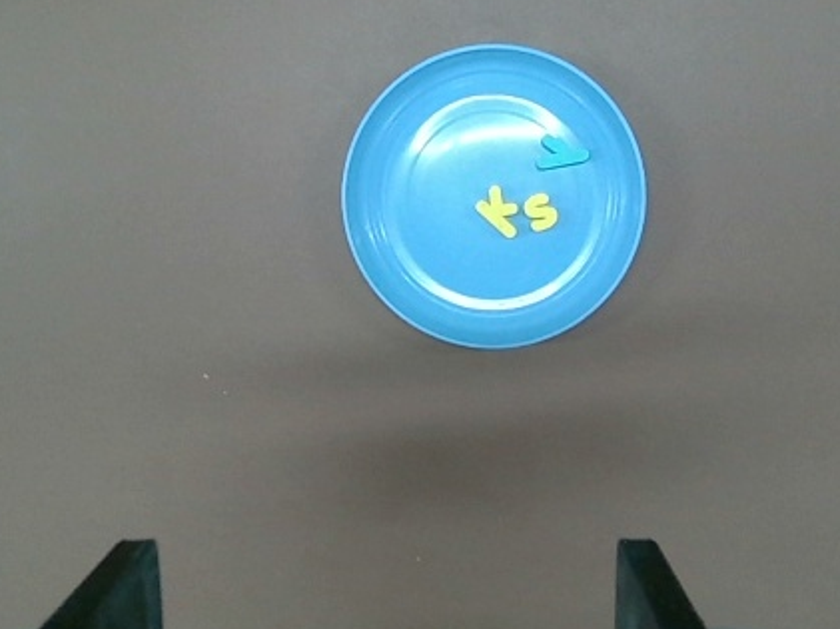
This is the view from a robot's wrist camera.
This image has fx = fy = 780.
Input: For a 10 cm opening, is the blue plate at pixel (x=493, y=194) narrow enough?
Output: No.
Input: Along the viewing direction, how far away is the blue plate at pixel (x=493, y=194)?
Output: Its depth is about 52.1 cm.
